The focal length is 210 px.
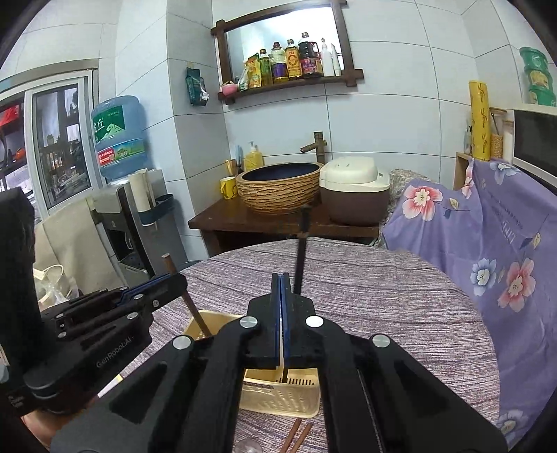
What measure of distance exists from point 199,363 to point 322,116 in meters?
1.095

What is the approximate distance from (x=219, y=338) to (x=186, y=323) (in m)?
0.391

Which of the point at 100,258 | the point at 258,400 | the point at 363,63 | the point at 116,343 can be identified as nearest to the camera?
the point at 116,343

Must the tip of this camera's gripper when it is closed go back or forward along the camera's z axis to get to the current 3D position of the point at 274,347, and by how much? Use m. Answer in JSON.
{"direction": "back", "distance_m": 0.061}

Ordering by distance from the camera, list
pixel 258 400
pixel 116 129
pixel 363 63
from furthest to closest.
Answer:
pixel 363 63 > pixel 116 129 > pixel 258 400

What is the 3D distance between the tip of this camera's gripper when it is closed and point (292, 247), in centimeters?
46.5

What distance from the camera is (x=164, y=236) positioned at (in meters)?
0.961

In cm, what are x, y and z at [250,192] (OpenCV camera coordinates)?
(-10.4, -12.2, 78.8)

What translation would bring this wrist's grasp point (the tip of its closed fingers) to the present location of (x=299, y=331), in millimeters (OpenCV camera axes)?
(7, 5, -53)

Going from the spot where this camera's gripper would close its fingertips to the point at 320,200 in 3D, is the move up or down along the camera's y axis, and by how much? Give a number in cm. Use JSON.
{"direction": "up", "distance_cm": 13.5}

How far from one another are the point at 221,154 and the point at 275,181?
55.8cm

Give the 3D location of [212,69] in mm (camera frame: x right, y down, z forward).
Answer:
(-375, -879, 932)

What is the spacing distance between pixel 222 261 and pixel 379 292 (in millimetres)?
410

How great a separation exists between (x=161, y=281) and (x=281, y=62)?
3.509ft

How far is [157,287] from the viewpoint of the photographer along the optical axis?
0.429 ft

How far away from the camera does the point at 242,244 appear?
1.008 meters

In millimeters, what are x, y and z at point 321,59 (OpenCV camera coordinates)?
(192, -749, 745)

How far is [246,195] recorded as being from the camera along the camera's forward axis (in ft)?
2.689

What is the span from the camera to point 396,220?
609 mm

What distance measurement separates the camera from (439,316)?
0.931ft

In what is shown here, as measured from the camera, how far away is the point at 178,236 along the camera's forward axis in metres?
1.059

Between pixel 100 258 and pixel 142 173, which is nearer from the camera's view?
pixel 142 173

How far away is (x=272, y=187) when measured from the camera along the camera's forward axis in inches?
29.25

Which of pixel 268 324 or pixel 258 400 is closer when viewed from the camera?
pixel 268 324

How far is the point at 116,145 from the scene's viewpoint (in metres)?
0.688

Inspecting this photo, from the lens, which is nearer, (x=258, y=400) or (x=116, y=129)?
(x=258, y=400)

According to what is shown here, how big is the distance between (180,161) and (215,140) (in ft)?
0.923
